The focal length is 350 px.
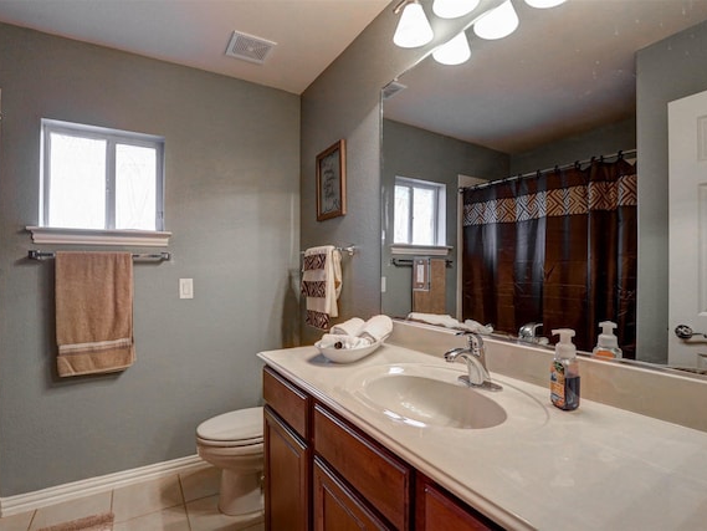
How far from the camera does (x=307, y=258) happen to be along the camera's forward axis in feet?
6.76

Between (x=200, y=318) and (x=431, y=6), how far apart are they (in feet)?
6.46

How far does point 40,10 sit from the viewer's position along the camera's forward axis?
1.59 m

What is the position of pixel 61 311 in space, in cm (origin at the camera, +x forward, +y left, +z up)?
(173, 147, -23)

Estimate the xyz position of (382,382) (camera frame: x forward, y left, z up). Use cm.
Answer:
(115, -9, -38)

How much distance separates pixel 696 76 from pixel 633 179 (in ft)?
0.77

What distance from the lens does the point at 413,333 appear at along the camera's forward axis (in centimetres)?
150

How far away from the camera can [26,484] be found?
1.70 metres

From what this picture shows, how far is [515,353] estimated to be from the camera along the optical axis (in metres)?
1.10

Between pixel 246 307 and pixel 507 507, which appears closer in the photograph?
pixel 507 507

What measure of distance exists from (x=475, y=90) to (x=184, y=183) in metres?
1.64

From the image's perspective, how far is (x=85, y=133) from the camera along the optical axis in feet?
6.28

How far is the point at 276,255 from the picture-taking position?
2356mm

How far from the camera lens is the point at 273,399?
4.51 feet

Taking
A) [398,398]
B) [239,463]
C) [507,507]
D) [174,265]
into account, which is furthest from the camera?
[174,265]

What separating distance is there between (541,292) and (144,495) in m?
2.15

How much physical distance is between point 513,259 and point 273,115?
187 centimetres

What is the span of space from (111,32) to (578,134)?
217 centimetres

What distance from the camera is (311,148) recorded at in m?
2.29

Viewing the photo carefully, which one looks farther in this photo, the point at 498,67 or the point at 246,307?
the point at 246,307

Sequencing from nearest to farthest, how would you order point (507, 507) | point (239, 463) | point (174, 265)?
1. point (507, 507)
2. point (239, 463)
3. point (174, 265)

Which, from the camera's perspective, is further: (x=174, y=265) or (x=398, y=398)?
(x=174, y=265)

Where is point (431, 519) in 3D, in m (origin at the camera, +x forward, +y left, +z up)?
(0.65, -0.14, -0.46)
